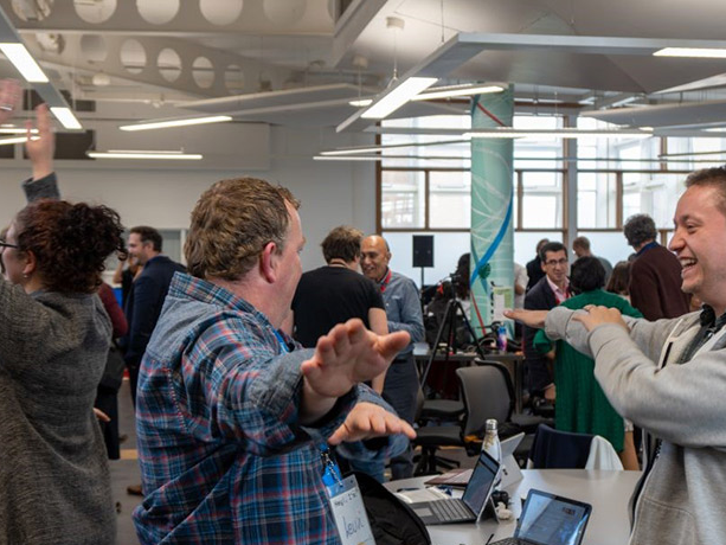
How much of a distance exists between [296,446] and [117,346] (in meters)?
5.85

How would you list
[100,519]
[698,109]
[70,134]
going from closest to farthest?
1. [100,519]
2. [698,109]
3. [70,134]

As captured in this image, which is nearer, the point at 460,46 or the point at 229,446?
the point at 229,446

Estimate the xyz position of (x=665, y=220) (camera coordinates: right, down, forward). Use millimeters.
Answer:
(6222, -1062, 18455)

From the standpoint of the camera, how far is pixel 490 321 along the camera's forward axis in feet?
35.7

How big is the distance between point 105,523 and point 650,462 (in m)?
1.30

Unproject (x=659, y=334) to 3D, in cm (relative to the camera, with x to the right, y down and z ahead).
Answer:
(74, 16, 224)

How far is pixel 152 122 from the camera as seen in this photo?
8988mm

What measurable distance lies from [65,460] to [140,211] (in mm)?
14463

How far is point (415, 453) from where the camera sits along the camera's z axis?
7.35m

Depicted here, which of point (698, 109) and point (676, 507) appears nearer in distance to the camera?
point (676, 507)

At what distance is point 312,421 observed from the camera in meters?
1.09

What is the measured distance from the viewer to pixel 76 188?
52.2ft

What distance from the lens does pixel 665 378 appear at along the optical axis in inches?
68.5

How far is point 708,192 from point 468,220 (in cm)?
1612

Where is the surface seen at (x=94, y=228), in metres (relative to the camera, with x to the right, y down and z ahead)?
(-0.66, -0.11, 2.19)

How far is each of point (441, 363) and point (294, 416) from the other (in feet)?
24.7

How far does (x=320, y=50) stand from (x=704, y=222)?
11676 mm

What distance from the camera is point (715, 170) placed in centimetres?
198

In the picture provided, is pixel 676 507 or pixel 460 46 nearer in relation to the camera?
pixel 676 507

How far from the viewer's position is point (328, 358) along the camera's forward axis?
101 cm

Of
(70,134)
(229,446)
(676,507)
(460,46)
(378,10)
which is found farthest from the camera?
(70,134)

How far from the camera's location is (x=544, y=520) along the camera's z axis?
268 cm
